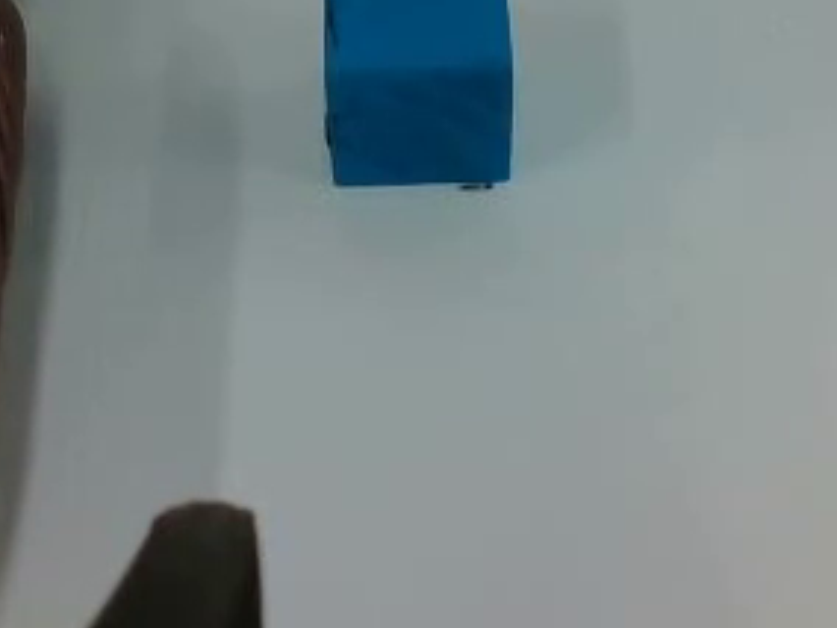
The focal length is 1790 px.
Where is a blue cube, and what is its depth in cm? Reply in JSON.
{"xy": [419, 57], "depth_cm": 45.2}
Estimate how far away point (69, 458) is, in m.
0.44
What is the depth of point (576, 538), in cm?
41.5
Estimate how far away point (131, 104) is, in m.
0.51
